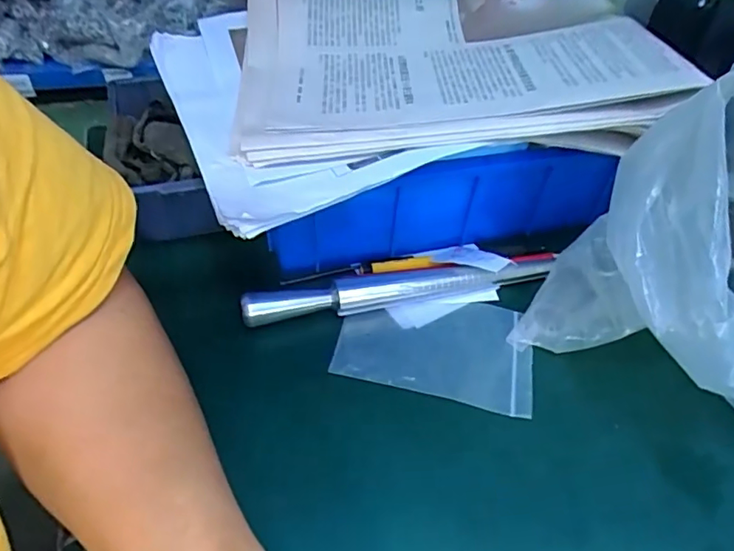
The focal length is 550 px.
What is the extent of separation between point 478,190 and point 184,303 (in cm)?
21.9

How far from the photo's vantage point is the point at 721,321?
0.227m

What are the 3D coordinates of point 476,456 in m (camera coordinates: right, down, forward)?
(0.062, 0.102, 0.310)

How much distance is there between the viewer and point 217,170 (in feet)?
1.081

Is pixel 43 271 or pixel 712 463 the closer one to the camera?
pixel 43 271

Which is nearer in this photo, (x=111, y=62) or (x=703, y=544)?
(x=703, y=544)

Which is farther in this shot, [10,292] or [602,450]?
[602,450]

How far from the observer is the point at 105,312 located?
0.885 ft

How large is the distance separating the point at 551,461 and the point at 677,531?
70mm

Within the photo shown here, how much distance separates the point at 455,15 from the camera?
43.3 cm

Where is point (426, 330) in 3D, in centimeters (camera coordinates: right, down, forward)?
(3.9, 3.7, 36.4)

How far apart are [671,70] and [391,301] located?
218mm

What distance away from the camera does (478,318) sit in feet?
1.218

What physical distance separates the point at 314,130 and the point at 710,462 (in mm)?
299

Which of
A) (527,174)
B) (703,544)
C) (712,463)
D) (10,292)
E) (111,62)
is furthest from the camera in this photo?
(111,62)

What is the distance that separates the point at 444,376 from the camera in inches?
13.28

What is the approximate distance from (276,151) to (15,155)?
138 millimetres

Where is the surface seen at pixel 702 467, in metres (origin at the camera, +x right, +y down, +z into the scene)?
(0.191, 0.109, 0.312)

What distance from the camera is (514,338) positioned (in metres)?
0.357

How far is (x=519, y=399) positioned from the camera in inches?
13.11

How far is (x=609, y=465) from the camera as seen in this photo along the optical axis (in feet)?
1.020

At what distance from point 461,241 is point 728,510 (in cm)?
22.9

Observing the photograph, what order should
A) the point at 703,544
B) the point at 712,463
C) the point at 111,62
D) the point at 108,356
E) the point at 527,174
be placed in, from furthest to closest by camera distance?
the point at 111,62 > the point at 527,174 > the point at 712,463 > the point at 703,544 > the point at 108,356
